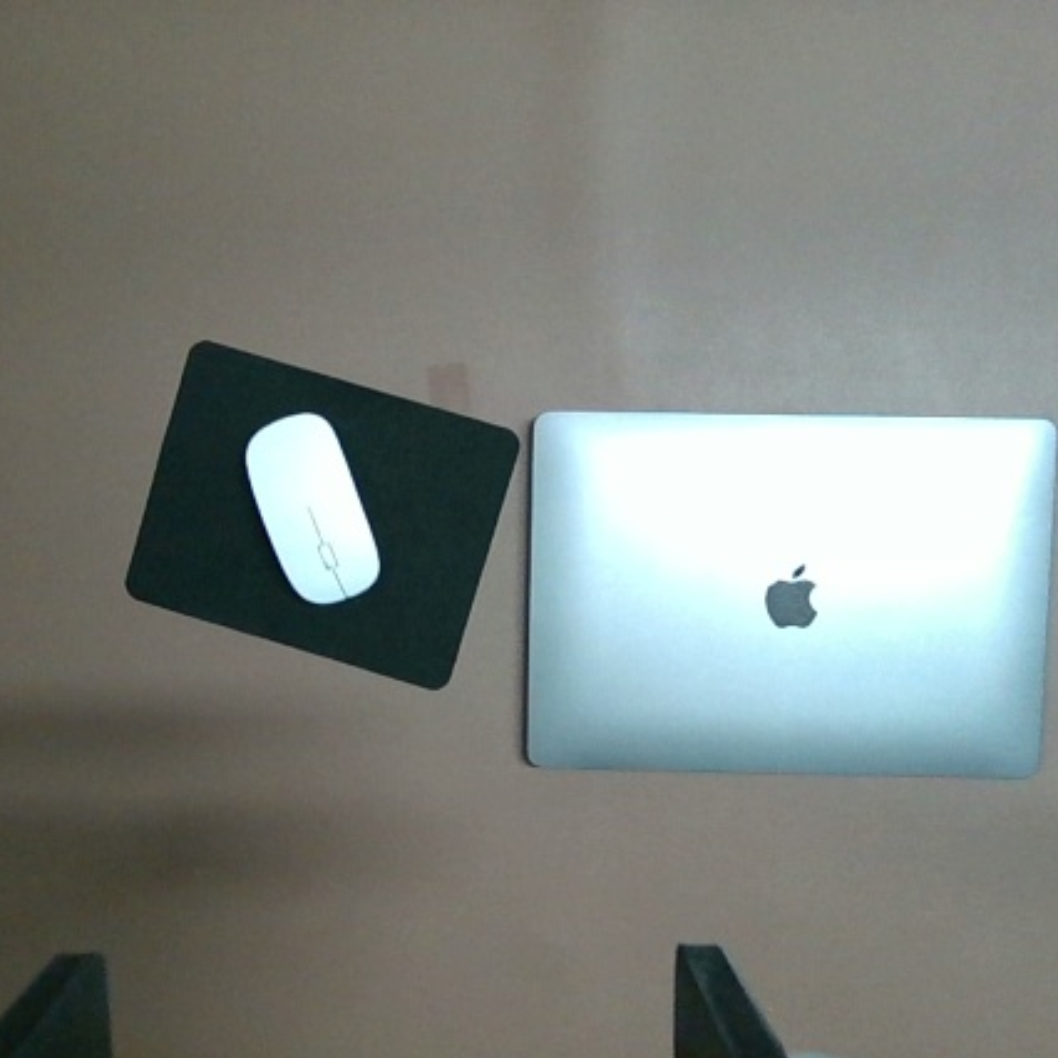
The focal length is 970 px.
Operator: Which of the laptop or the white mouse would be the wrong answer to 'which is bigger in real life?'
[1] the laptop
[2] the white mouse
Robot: [2] the white mouse
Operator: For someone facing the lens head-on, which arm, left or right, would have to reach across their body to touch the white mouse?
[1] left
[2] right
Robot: [1] left
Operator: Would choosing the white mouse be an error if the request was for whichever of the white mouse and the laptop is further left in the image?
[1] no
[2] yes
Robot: [1] no
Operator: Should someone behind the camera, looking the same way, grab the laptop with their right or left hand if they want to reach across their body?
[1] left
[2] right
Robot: [1] left
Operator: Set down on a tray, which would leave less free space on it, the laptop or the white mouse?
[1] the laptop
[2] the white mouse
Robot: [1] the laptop
